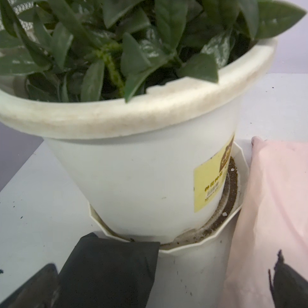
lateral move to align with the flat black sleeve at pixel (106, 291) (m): 0.040 left
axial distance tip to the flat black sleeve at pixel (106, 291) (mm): 21
